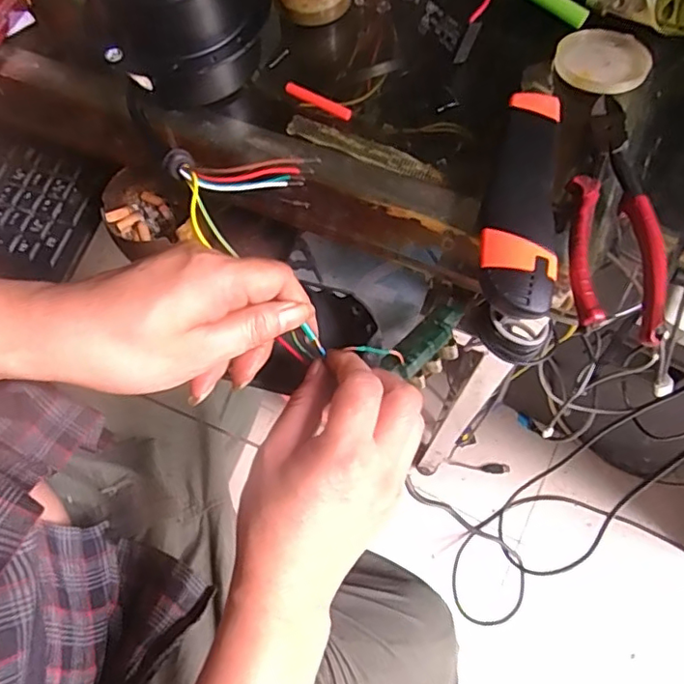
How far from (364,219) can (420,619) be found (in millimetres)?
352

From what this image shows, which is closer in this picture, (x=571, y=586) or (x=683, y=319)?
(x=683, y=319)

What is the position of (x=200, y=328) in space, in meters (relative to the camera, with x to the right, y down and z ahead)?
(-0.074, -0.007, 0.298)

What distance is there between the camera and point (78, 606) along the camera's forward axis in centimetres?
38.0

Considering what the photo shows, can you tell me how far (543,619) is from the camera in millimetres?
1044

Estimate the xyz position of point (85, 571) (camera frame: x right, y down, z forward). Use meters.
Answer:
(-0.180, 0.161, 0.398)

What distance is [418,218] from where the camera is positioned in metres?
0.33

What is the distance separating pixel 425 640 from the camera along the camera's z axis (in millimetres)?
480

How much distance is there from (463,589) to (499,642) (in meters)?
0.15

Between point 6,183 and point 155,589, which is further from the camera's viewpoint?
point 6,183

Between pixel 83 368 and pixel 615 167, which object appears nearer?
pixel 83 368

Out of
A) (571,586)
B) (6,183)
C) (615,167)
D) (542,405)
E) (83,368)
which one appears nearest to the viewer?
(83,368)

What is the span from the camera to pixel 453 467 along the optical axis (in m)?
1.10

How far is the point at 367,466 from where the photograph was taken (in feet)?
0.99

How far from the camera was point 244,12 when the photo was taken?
1.124 ft

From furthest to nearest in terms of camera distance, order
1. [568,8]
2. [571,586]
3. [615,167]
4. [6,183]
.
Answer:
[571,586] > [6,183] > [568,8] > [615,167]

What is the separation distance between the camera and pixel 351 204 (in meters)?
0.33

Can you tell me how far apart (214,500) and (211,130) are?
32.6 centimetres

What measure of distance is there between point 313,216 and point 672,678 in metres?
1.11

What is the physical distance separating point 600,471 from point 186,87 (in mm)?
1022

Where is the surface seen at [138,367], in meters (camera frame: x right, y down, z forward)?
(-0.103, 0.013, 0.288)

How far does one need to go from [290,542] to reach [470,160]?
24.1 centimetres

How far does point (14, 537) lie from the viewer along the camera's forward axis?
30.3 cm
